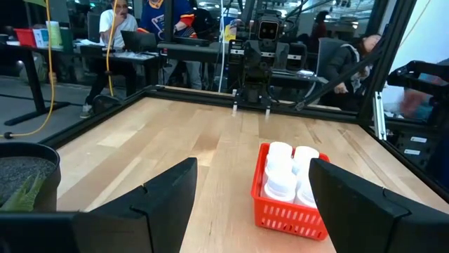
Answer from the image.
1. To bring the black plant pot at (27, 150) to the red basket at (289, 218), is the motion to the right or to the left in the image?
right
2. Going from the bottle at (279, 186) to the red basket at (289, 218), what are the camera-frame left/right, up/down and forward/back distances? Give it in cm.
right: 1.1 cm / down: 3.9 cm / back: 0.7 cm
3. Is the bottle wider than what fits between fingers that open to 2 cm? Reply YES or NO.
YES
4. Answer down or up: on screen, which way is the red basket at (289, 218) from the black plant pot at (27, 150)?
down
